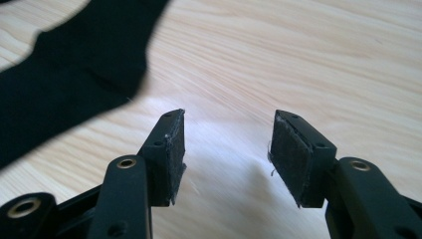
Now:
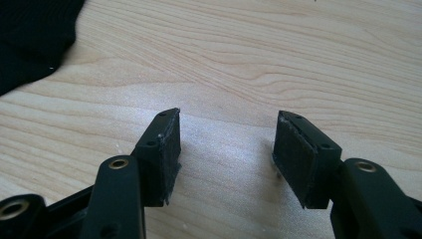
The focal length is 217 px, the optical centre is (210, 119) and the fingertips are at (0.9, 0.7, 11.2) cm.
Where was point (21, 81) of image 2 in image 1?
[101, 108]
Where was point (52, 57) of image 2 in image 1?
[129, 87]
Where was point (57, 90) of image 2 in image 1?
[131, 119]
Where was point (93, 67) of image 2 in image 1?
[164, 99]
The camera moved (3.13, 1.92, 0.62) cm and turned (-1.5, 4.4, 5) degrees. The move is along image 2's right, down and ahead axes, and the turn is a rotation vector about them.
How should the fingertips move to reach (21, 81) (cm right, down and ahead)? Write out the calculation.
Match in image 1: (101, 108)
Lens distortion: small
Corrected for the turn = (101, 108) rotated by (1.5, -4.4, -5) degrees = (78, 112)
Parallax in x = 78 - 21 = 57 px
Pixels from centre = 78 - 210 = -132 px
Depth = (focal length × move right - pixels from centre × move ahead) / parallax = (217 × 3.13 - (-132) × 0.62) / 57 = (679.21 - (-81.84)) / 57 = 761.05 / 57 = 13.4 cm
Right of the camera = (x - centre x) × depth / focal length = (21 - 210) × 13.4 / 217 = -11.7 cm
Down from the camera = (y - centre y) × depth / focal length = (81 - 119) × 13.4 / 217 = -2.3 cm
Offset = (right, down, depth) - fingertips = (-11.7, -2.3, 13.4) - (0.9, 0.7, 11.2) = (-12.6, -3.0, 2.2) cm
Between the fingers? no
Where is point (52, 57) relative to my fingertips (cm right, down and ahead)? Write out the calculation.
Match in image 1: (129, 87)
Lens distortion: small
Corrected for the turn = (129, 87) rotated by (1.5, -4.4, -5) degrees = (106, 88)
Parallax in x = 106 - 52 = 54 px
Pixels from centre = 106 - 210 = -104 px
Depth = (focal length × move right - pixels from centre × move ahead) / parallax = (217 × 3.13 - (-104) × 0.62) / 54 = (679.21 - (-64.48)) / 54 = 743.69 / 54 = 13.8 cm
Right of the camera ≈ -10.2 cm
Down from the camera ≈ -4.0 cm
Offset = (right, down, depth) - fingertips = (-10.2, -4.0, 13.8) - (0.9, 0.7, 11.2) = (-11.1, -4.7, 2.6) cm
Between the fingers? no
